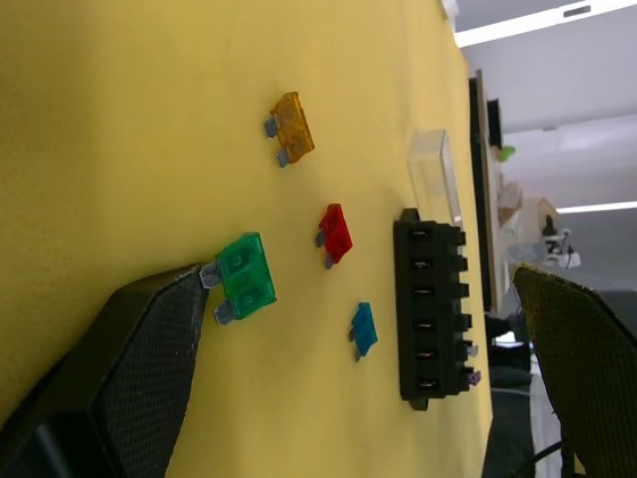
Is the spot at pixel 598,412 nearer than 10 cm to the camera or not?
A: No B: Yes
B
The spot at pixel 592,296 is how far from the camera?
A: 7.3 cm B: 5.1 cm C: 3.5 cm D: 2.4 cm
A
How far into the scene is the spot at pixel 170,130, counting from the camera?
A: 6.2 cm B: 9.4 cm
B
